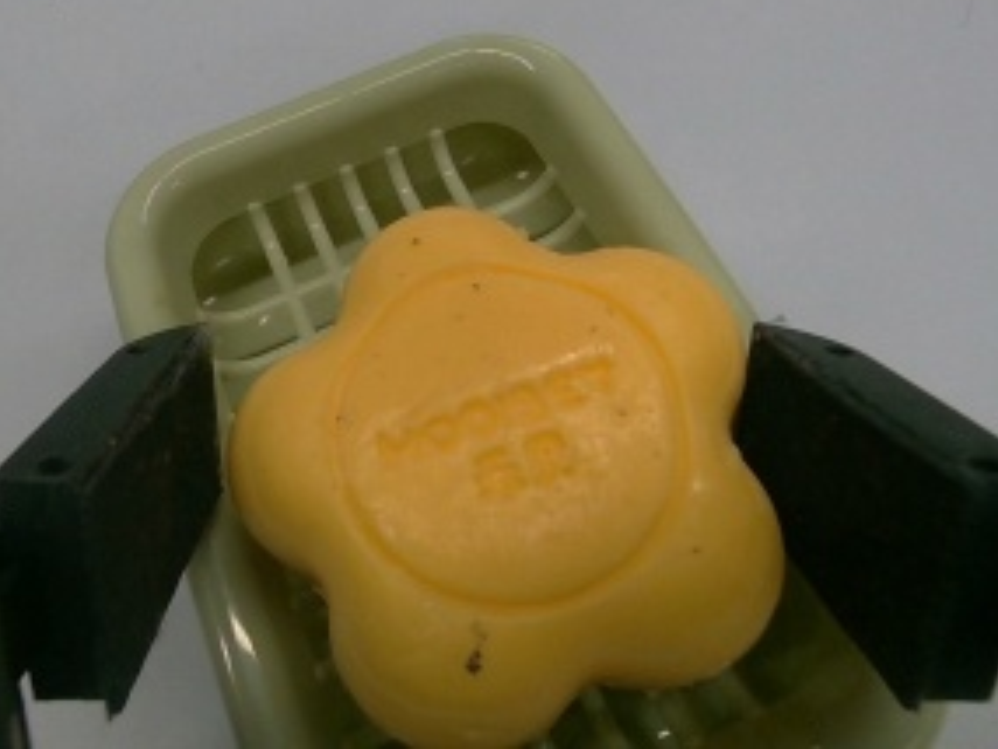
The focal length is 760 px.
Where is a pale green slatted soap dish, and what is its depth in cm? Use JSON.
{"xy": [474, 127], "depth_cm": 13.8}
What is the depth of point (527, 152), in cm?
13.9
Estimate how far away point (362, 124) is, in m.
0.131
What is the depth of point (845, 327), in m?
0.137
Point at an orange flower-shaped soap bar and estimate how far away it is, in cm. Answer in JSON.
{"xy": [488, 470], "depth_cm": 7.1}
